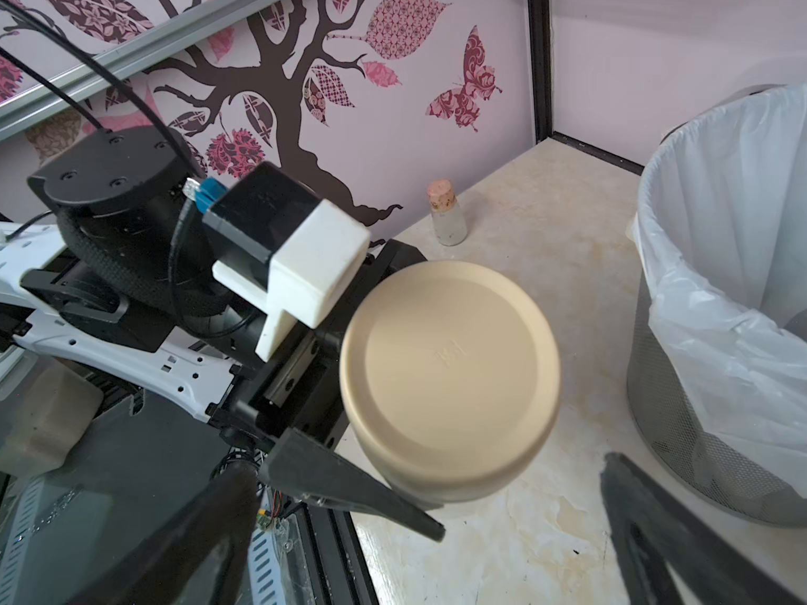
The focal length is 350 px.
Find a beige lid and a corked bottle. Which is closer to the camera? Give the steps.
Beige lid: at (450, 366), depth ≈ 12.9 cm
Corked bottle: at (447, 215), depth ≈ 65.4 cm
Depths: 12.9 < 65.4
Closer to the camera: beige lid
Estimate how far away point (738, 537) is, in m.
0.338
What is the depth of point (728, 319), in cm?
18.2
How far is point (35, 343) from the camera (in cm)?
33.8
